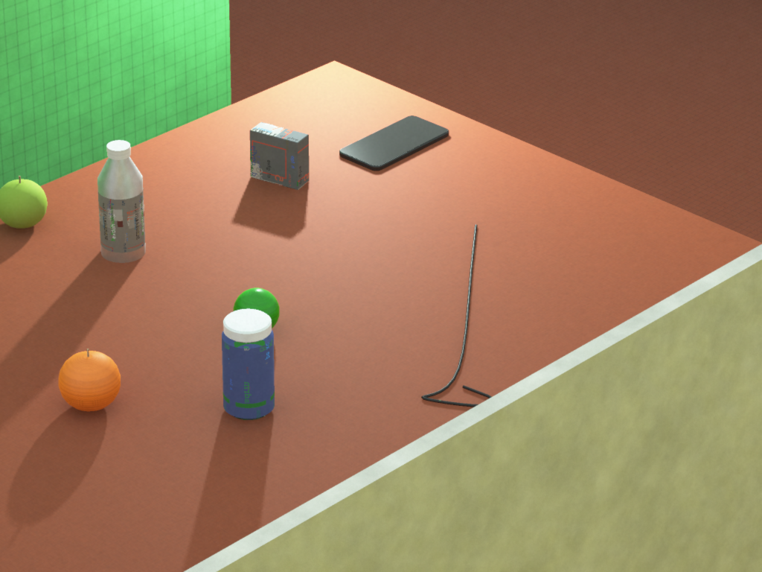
Along the camera's viewing axis, point <440, 442> is 2.5 m out.
From where the picture was taken, the bottle seen at <120, 206> is about 3.4 m away.
The estimated depth of the box seen at <279, 156> from the camera is 3.6 m.
In this image, the depth of the phone seen at <394, 143> is roughly 3.8 m.
The scene depth at point <583, 389> is 2.6 m.
Of point <188, 564> and point <255, 143>, the one farther from the camera is point <255, 143>.
